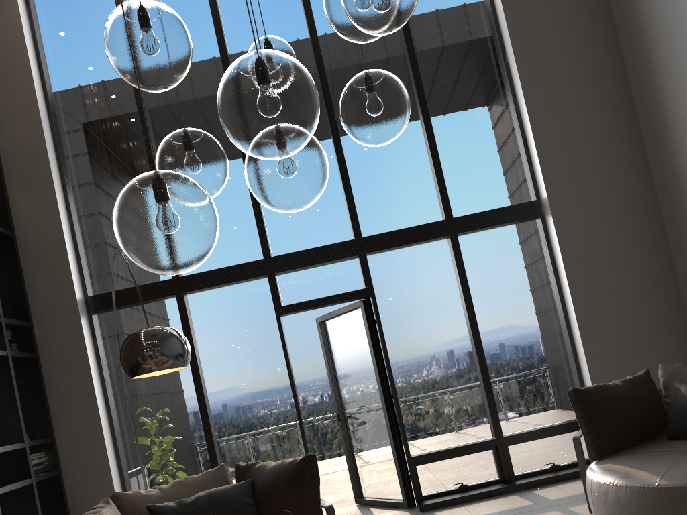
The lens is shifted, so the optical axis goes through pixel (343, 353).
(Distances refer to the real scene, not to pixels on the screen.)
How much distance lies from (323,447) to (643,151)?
6.57 metres

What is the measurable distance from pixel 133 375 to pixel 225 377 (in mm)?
2789

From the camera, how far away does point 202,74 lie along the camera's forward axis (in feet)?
18.3

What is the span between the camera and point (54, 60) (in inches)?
220

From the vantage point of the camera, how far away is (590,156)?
5.25m

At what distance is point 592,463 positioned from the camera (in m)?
4.11

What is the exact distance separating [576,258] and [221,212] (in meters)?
3.26

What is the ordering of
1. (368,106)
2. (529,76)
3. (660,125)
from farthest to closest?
(529,76), (660,125), (368,106)

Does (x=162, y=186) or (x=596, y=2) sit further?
(x=596, y=2)

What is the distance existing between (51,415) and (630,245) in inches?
210

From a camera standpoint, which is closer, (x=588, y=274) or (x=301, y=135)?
(x=301, y=135)

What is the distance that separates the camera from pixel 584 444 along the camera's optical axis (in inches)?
212

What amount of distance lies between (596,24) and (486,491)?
431 centimetres

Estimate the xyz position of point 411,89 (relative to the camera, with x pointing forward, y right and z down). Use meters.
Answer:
(5.56, 0.64, -2.50)

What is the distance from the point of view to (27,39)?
211 inches

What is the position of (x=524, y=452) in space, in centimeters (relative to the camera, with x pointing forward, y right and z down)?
(538, 166, 91)

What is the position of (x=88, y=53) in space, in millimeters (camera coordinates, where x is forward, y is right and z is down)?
(5579, -2425, -2843)

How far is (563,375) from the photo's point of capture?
17.8ft

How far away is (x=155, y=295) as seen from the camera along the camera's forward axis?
5.37 m

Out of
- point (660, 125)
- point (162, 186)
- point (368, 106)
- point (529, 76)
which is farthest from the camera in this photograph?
point (529, 76)

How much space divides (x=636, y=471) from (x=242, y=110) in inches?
122

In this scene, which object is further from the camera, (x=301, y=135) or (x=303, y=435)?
(x=303, y=435)

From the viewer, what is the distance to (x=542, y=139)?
526 centimetres
